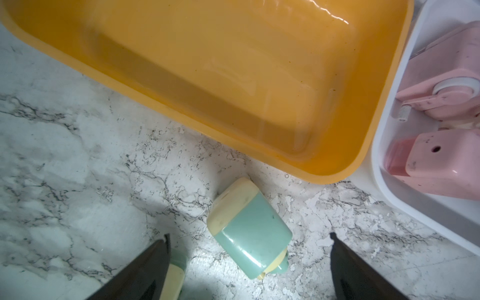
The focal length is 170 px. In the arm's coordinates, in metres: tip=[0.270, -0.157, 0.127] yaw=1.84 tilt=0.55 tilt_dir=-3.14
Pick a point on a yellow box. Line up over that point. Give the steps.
Yellow box: at (337, 176)
Spot straight below the gripper: (237, 222)
Gap right in the picture ≈ 0.095 m
Gap up in the picture ≈ 0.034 m
Picture right, in the arm's axes = (cos(yaw), sin(yaw)) = (cos(1.84), sin(1.84)) = (-0.266, 0.964)
Picture up, in the arm's axes = (-sin(yaw), cos(yaw)) = (-0.964, -0.266)
Move = gap right × picture right + gap up × picture up = 0.095 × (-0.266, 0.964) + 0.034 × (-0.964, -0.266) = (-0.058, 0.083) m
Goal = tip + move = (0.270, -0.157) + (-0.058, 0.083) = (0.212, -0.074) m
Distance to move = √((-0.058)² + 0.083²) = 0.101 m
Lined up before the move (within 0.02 m)? 0.101 ≥ 0.02, so no
